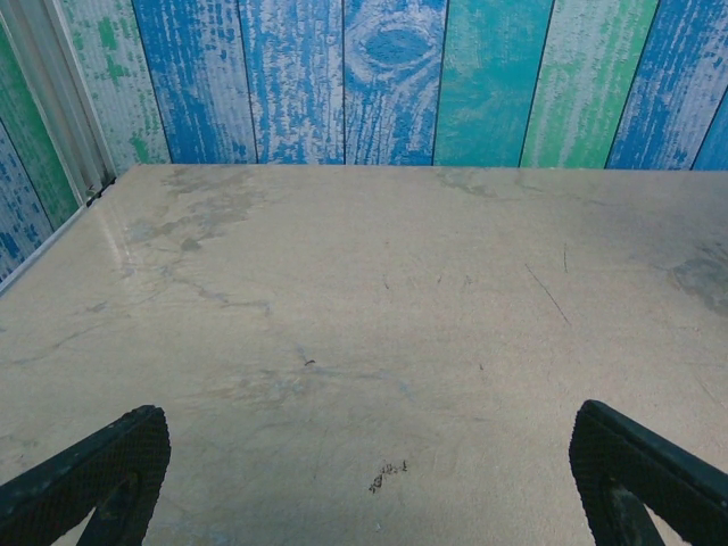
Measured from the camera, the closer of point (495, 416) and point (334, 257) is point (495, 416).
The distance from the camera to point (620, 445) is eight centimetres.
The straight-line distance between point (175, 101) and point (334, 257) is twenty-six centimetres.
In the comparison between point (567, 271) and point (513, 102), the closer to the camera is point (567, 271).
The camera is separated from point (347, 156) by forty-eight centimetres.
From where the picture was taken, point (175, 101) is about forty-five centimetres away.
